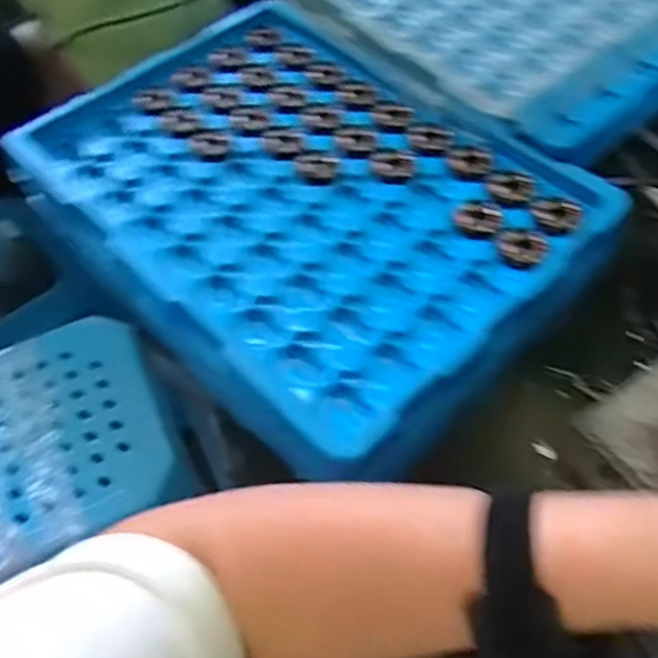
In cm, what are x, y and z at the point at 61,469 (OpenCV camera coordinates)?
(-30.5, 16.0, 73.6)

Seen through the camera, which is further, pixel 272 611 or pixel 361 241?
pixel 361 241

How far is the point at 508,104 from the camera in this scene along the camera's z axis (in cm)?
45.2

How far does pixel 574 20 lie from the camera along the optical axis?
1.630ft

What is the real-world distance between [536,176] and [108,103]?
335 mm

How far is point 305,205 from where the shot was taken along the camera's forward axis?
1.496 ft

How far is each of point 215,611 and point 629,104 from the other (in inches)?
16.75

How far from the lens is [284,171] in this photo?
470 mm

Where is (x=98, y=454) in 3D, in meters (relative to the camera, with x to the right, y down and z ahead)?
(-0.266, 0.145, 0.743)

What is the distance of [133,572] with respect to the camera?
266 millimetres

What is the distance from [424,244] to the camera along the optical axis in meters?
0.43

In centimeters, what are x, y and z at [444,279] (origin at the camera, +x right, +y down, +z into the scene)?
(7.4, -3.2, 41.3)

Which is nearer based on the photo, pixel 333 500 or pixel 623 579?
pixel 623 579

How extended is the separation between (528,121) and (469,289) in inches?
5.38

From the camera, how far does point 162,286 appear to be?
0.41 meters

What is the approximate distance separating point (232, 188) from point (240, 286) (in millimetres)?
90

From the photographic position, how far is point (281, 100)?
1.692 feet

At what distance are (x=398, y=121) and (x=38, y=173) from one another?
0.27m

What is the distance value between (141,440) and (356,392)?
1.591 feet

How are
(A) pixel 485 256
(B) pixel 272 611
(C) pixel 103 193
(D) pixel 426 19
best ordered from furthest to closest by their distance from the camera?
(D) pixel 426 19, (C) pixel 103 193, (A) pixel 485 256, (B) pixel 272 611

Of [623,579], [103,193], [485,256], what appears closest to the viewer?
[623,579]

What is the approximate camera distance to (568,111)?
45.2 centimetres

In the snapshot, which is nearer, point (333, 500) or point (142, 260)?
point (333, 500)
